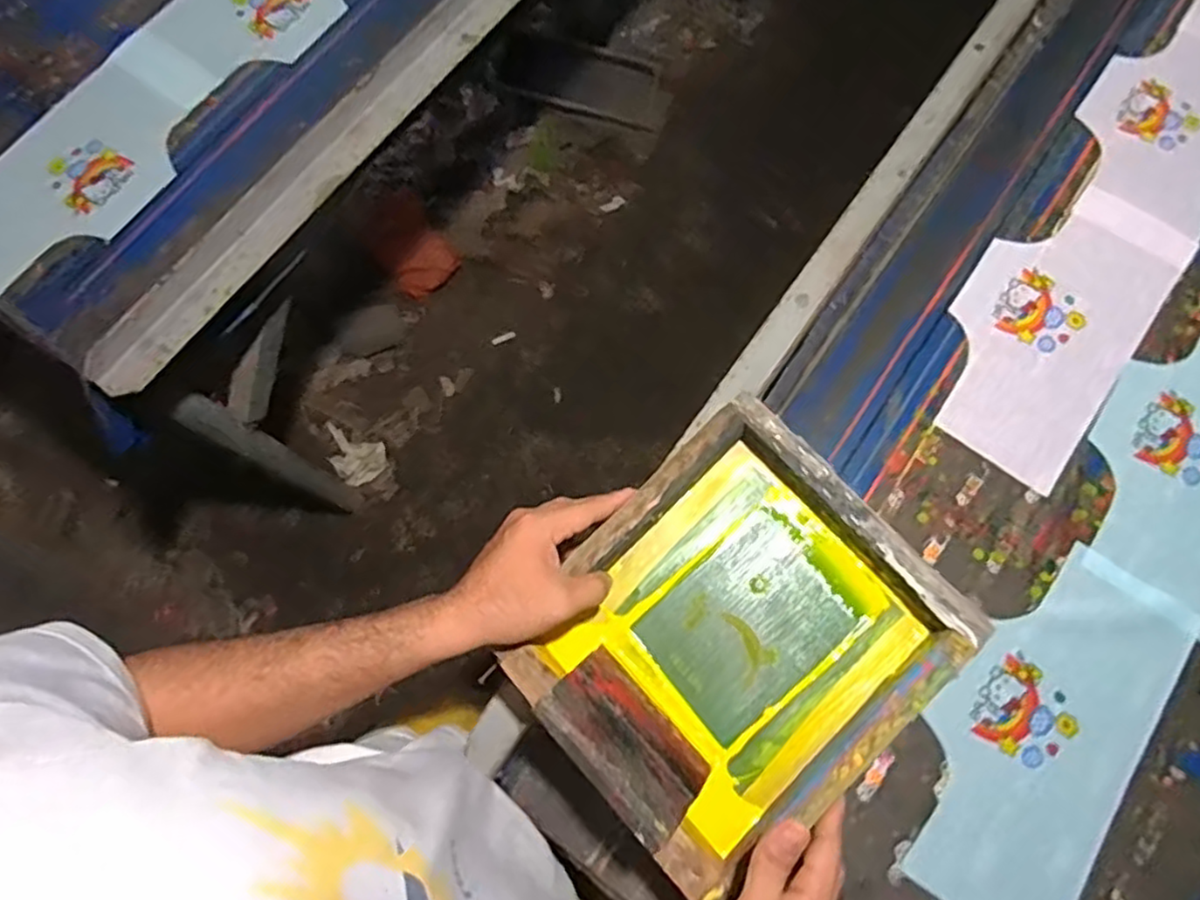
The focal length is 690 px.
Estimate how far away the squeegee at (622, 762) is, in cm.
46.8
